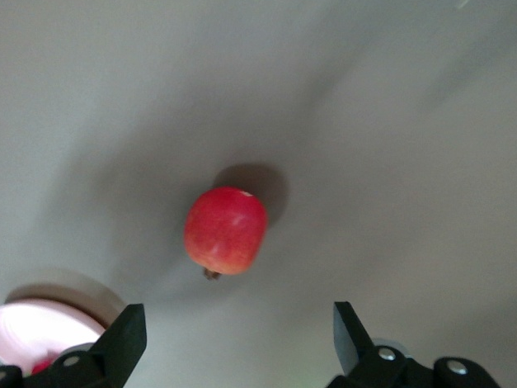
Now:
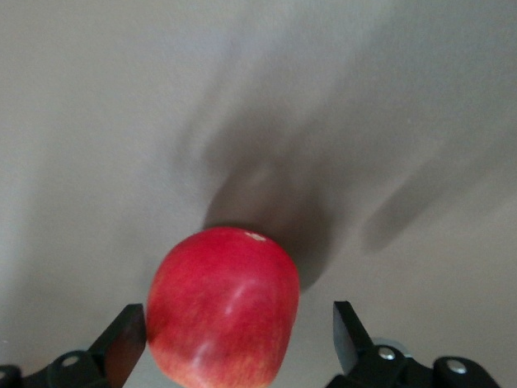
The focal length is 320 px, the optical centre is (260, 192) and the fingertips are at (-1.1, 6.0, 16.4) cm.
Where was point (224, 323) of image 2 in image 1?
[229, 233]
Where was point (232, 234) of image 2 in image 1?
[234, 191]
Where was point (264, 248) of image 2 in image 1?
[251, 200]
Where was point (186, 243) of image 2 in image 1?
[209, 194]
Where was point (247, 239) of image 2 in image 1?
[242, 195]
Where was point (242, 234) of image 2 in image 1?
[239, 192]
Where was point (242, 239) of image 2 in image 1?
[239, 195]
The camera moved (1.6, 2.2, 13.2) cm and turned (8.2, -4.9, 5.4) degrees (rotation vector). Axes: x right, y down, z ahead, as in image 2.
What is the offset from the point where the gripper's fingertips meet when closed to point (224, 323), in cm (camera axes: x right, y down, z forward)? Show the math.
Match in image 1: (229, 233)
Lens distortion: small
Corrected for the turn = (229, 233) rotated by (-8.2, 4.9, -5.4) degrees = (262, 282)
Parallax in y = 282 - 323 = -41 px
Pixels from centre = 282 - 192 = 90 px
Depth = (focal length * move down - pixels from centre * move ahead) / parallax = (320 * 2.2 - 90 * 13.2) / (-41) = (704 - 1188) / (-41) = -484 / (-41) = 11.8 cm
Right of the camera = (x - centre x) * depth / focal length = (224 - 260) * 11.8 / 320 = -1.3 cm
Down from the camera = (y - centre y) * depth / focal length = (323 - 192) * 11.8 / 320 = 4.8 cm
Offset = (right, down, depth) - fingertips = (-1.3, 4.8, 11.8) - (-1.1, 6.0, 16.4) = (-0.2, -1.2, -4.6) cm
Between the fingers? maybe
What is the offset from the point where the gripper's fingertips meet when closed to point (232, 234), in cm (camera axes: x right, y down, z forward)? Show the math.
Match in image 1: (234, 191)
Lens distortion: small
Corrected for the turn = (234, 191) rotated by (-8.2, 4.9, -5.4) degrees = (263, 238)
Parallax in x = 263 - 232 = 31 px
Pixels from centre = 263 - 260 = 3 px
Depth = (focal length * move right - pixels from centre * move ahead) / parallax = (320 * 1.6 - 3 * 13.2) / 31 = (512 - 39.6) / 31 = 472.4 / 31 = 15.2 cm
Right of the camera = (x - centre x) * depth / focal length = (232 - 260) * 15.2 / 320 = -1.3 cm
Down from the camera = (y - centre y) * depth / focal length = (234 - 192) * 15.2 / 320 = 2.0 cm
Offset = (right, down, depth) - fingertips = (-1.3, 2.0, 15.2) - (-1.1, 6.0, 16.4) = (-0.2, -4.0, -1.2) cm
Between the fingers? no
